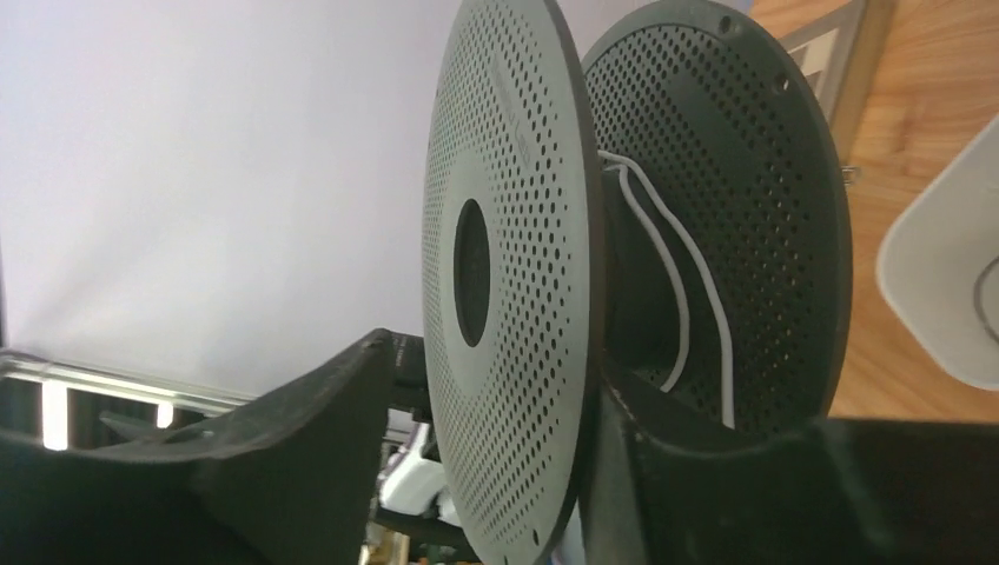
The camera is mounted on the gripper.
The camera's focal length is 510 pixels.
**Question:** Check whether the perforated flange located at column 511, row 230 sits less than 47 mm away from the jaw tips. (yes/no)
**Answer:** Yes.

